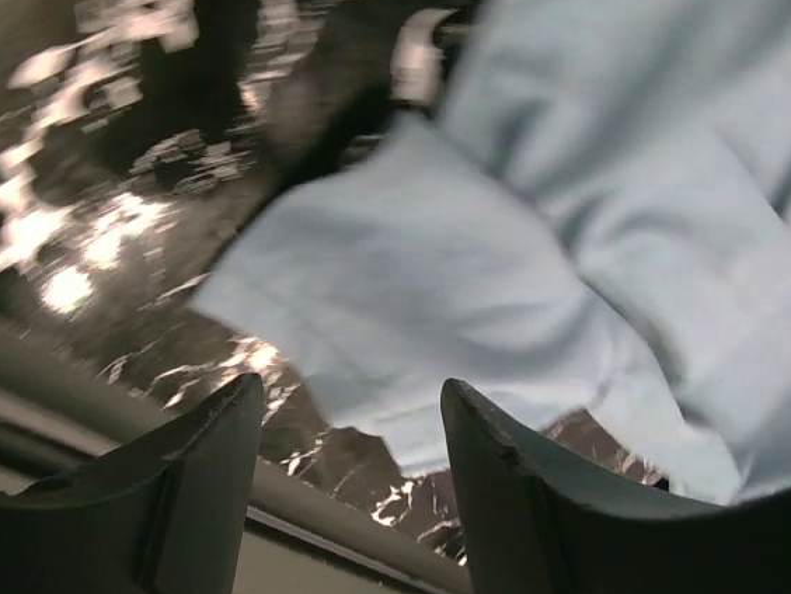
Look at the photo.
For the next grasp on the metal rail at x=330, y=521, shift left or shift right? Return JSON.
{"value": "left"}

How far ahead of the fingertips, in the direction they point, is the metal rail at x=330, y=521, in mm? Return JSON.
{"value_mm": 40}

